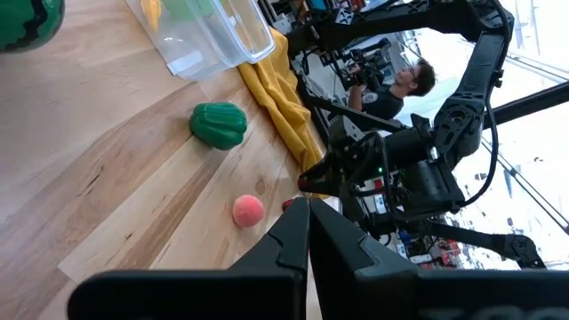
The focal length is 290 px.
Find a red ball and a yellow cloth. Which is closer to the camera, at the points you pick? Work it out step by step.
Red ball: pixel (247, 208), depth ~ 30.1 cm
Yellow cloth: pixel (269, 78), depth ~ 50.3 cm
Compare the depths: 30.1 < 50.3
Closer to the camera: red ball
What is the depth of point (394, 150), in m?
0.412
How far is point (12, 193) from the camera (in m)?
0.143
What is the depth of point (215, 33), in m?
0.254
